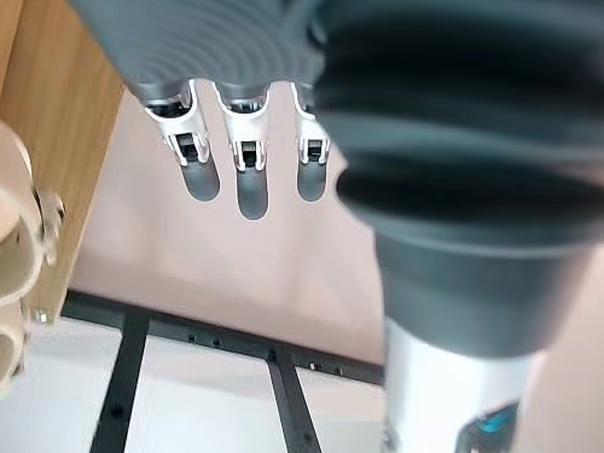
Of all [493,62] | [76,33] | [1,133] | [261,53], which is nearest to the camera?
[493,62]

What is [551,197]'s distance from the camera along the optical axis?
0.159ft

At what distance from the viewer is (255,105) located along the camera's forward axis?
11.3cm

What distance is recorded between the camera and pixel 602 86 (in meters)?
0.045

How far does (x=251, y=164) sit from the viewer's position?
163 millimetres

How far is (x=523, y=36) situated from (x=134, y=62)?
0.068m

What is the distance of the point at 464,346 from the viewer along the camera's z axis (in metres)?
0.057

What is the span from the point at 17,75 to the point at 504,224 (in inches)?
10.86

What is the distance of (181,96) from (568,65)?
88mm

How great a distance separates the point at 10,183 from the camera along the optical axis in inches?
5.86

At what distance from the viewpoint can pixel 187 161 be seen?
161mm

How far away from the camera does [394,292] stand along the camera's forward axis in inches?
2.42

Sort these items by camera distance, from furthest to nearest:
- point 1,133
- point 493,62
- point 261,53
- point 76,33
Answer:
point 76,33
point 1,133
point 261,53
point 493,62

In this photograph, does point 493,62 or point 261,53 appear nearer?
point 493,62

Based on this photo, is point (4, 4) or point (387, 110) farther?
point (4, 4)

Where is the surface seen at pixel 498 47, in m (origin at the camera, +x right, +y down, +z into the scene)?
(0.022, -0.020, 0.045)

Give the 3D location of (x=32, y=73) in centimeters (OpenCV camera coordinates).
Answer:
(-16.4, -9.3, 22.2)

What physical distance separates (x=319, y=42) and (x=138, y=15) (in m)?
0.030

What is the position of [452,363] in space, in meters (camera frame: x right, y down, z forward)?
(0.024, 0.022, 0.059)

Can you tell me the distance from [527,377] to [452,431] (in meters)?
0.019

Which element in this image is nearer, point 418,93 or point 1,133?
point 418,93

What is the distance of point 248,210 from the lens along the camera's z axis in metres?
0.212
